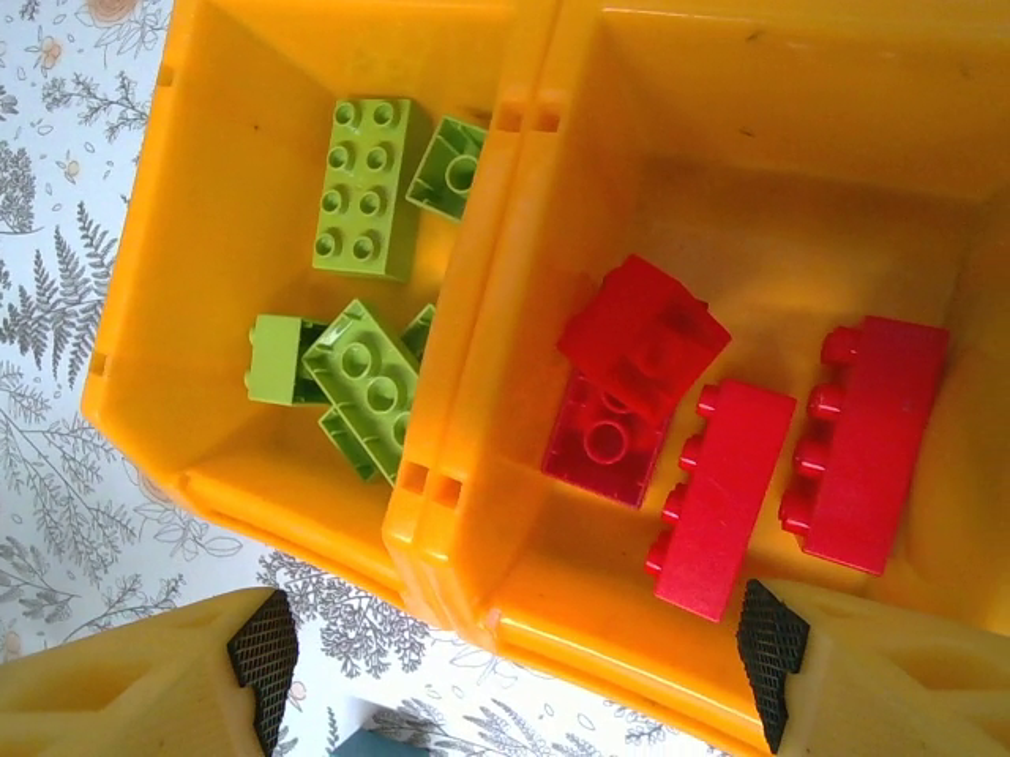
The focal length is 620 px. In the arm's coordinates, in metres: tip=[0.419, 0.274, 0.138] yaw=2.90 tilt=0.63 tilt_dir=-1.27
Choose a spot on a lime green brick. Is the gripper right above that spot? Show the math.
Lime green brick: at (278, 379)
Going straight down, the gripper lands at: (638, 516)
Offset right in the image ≈ -0.118 m
Offset up in the image ≈ 0.048 m
Image right, in the arm's axes = (cos(yaw), sin(yaw)) = (cos(2.90), sin(2.90)) = (-0.971, 0.239)
Image up, in the arm's axes = (-sin(yaw), cos(yaw)) = (-0.239, -0.971)
Move = offset right × image right + offset up × image up = -0.118 × (-0.971, 0.239) + 0.048 × (-0.239, -0.971) = (0.103, -0.075) m
Target = tip + move = (0.419, 0.274) + (0.103, -0.075) = (0.522, 0.199) m
Distance to move = √(0.103² + (-0.075)²) = 0.127 m
Lined up (within 0.02 m)? 0.127 ≥ 0.02, so no
